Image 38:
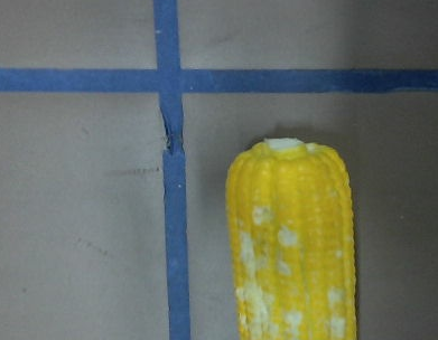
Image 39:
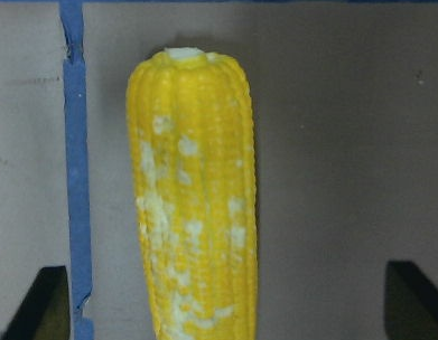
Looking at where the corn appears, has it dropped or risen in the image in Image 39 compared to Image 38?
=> risen
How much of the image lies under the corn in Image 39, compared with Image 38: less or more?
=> more
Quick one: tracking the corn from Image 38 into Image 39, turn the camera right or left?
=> left
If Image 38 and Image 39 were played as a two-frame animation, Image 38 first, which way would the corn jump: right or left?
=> left
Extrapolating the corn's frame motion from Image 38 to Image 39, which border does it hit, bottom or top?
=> top
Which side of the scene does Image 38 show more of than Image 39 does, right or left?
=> left
